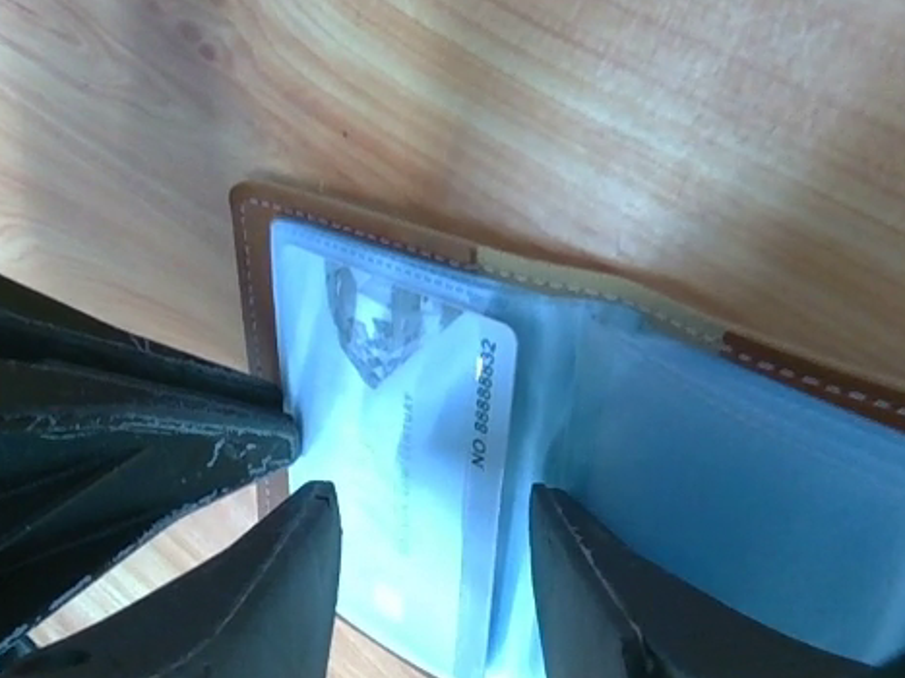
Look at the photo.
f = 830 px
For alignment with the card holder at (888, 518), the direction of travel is right.
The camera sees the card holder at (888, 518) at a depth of 10.8 cm.
